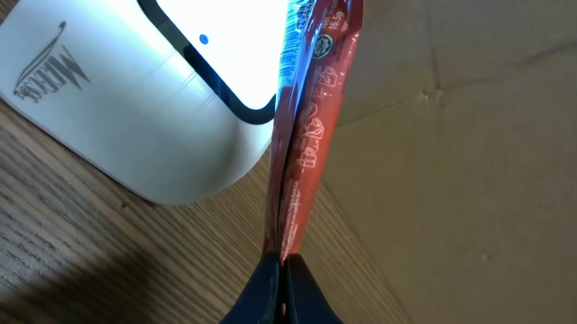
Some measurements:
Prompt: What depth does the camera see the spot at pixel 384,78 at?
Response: 8.5 inches

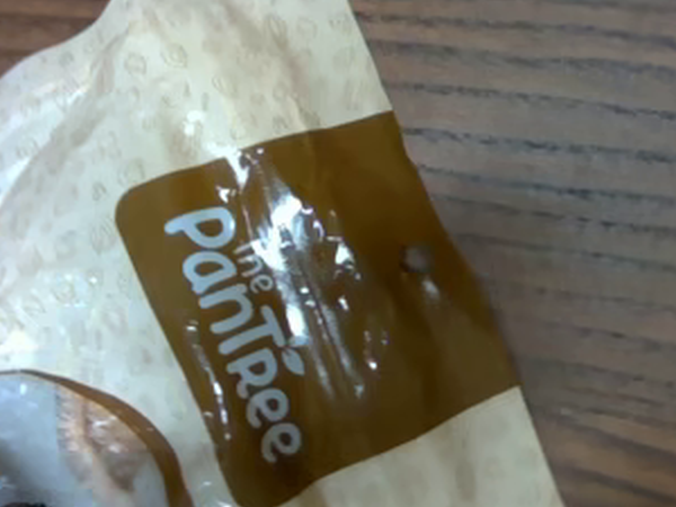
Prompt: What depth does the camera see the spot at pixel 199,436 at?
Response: 5.9 inches

